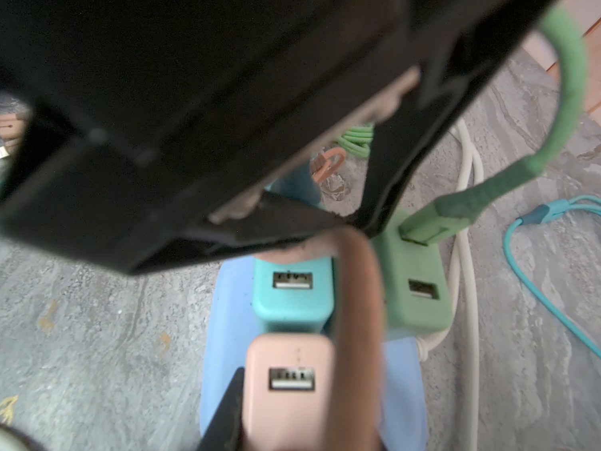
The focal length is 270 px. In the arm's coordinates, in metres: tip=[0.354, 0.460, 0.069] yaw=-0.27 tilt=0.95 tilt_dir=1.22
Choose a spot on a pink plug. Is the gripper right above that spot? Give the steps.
Pink plug: pixel (286, 391)
Going straight down, the gripper lands at: (278, 380)
Error right in the image ≈ -0.001 m
Error up in the image ≈ -0.002 m
Image right, in the arm's axes = (cos(yaw), sin(yaw)) = (cos(-0.27), sin(-0.27)) = (0.964, -0.267)
Image up, in the arm's axes = (-sin(yaw), cos(yaw)) = (0.267, 0.964)
Move = error right · image right + error up · image up = -0.001 · (0.964, -0.267) + (-0.002) · (0.267, 0.964) = (-0.001, -0.002) m
New position = tip + move = (0.354, 0.460) + (-0.001, -0.002) = (0.353, 0.458) m
Distance to move = √((-0.001)² + (-0.002)²) = 0.002 m
Lined up (within 0.02 m)? 0.002 < 0.02, so yes
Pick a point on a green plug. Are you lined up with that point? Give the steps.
Green plug: pixel (415, 283)
Going straight down, the gripper lands at: (278, 380)
Error right in the image ≈ 0.041 m
Error up in the image ≈ 0.025 m
Image right, in the arm's axes = (cos(yaw), sin(yaw)) = (cos(-0.27), sin(-0.27)) = (0.964, -0.267)
Image up, in the arm's axes = (-sin(yaw), cos(yaw)) = (0.267, 0.964)
Move = error right · image right + error up · image up = 0.041 · (0.964, -0.267) + 0.025 · (0.267, 0.964) = (0.046, 0.013) m
New position = tip + move = (0.354, 0.460) + (0.046, 0.013) = (0.400, 0.473) m
Distance to move = √(0.046² + 0.013²) = 0.048 m
Lined up (within 0.02 m)? 0.048 ≥ 0.02, so no
